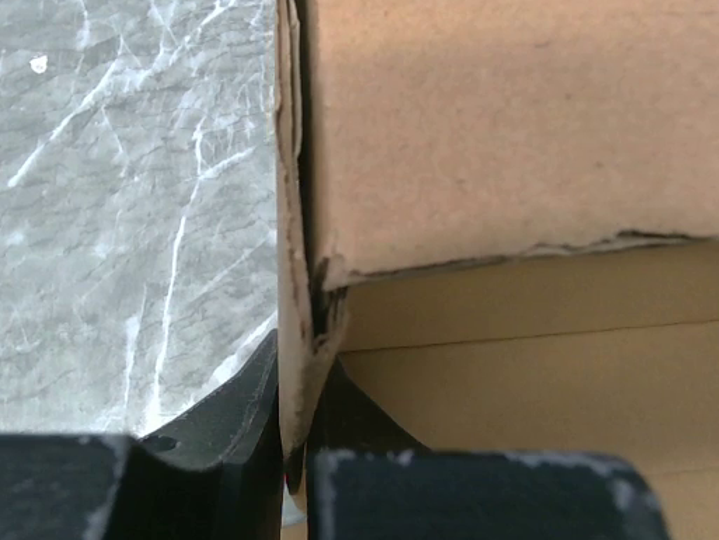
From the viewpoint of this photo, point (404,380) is 9 inches away.
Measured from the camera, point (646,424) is 9 inches away.
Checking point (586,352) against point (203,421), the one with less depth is point (203,421).
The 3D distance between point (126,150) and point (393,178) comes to 9 inches.
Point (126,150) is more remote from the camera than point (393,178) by 7 inches.
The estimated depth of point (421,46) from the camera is 3 inches.
